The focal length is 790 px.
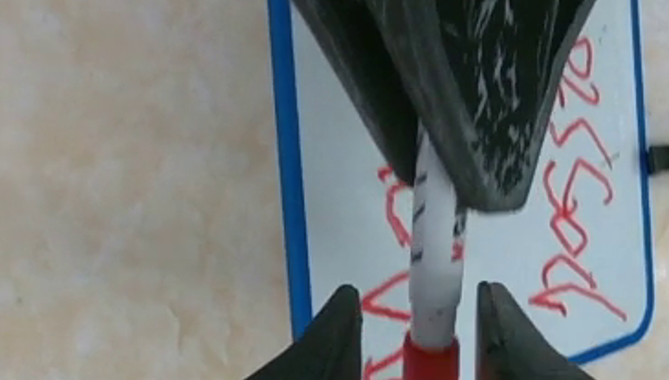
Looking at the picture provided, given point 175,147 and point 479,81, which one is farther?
point 175,147

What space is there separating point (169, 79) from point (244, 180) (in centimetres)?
6.8

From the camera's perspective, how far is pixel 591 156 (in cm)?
34.1

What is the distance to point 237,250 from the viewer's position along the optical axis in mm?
431

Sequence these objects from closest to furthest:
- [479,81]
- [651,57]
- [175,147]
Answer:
[479,81]
[651,57]
[175,147]

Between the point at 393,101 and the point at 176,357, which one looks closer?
the point at 393,101

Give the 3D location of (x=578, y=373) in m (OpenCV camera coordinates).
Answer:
(0.031, 0.023, 0.098)

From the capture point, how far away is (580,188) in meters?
0.336

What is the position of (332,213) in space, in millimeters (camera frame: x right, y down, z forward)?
(0, 8, 250)

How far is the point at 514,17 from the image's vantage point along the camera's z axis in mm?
124

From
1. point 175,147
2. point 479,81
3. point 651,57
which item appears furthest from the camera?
point 175,147

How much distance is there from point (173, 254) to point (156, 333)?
0.144 ft

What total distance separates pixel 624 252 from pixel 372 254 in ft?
0.512

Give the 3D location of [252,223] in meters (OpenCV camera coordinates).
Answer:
(-0.043, 0.018, 0.430)

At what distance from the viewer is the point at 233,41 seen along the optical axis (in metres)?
0.431

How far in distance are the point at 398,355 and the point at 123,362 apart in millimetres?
227

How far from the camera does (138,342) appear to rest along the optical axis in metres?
0.441

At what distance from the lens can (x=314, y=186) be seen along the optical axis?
0.246 meters

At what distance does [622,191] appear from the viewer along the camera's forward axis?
0.357 m

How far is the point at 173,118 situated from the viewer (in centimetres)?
43.7

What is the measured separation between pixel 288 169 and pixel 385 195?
4.0 centimetres

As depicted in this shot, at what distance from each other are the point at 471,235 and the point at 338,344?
186 millimetres

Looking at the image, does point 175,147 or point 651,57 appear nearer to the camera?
point 651,57
